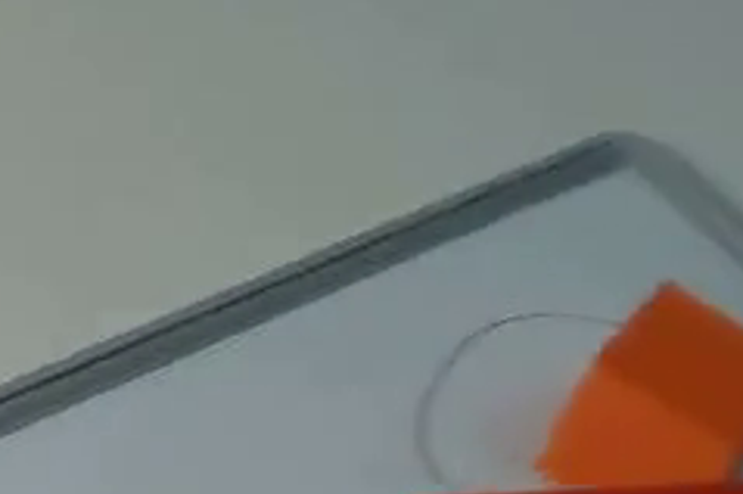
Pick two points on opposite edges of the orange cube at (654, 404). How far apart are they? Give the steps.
True span ≈ 5.0 cm
Edges: (594, 365), (742, 463)
Span in pixels = sqrt((742 - 594)^2 + (463 - 365)^2) = 178 px
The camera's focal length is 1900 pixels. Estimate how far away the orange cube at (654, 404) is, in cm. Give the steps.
Distance from the camera = focal length * true span / span in pixels = 1900 * 5.0 / 178 = 53.4 cm
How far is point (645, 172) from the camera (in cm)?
72.0
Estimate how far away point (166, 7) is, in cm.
75.3
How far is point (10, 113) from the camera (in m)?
0.692
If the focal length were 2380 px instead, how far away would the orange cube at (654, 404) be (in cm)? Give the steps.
Distance from the camera = focal length * true span / span in pixels = 2380 * 5.0 / 178 = 66.9 cm
